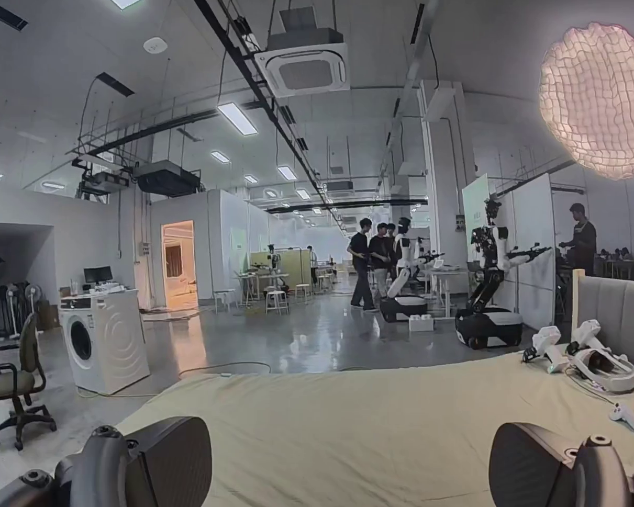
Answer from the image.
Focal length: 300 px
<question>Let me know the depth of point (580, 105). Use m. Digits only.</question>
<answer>1.01</answer>
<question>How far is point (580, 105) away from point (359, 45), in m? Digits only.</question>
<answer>5.17</answer>
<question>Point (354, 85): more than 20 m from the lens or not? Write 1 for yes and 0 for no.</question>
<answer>0</answer>
